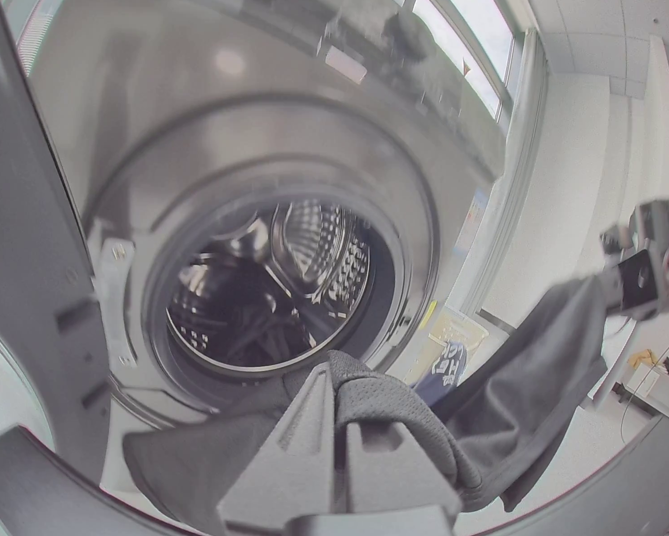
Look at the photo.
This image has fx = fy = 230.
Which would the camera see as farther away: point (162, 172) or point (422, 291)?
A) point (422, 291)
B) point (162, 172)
A
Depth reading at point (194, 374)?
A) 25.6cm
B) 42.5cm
A
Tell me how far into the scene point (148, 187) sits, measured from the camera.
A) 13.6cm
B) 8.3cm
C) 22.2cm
A
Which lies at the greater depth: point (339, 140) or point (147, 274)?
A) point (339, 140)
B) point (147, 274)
A
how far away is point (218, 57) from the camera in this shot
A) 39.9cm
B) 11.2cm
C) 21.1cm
B
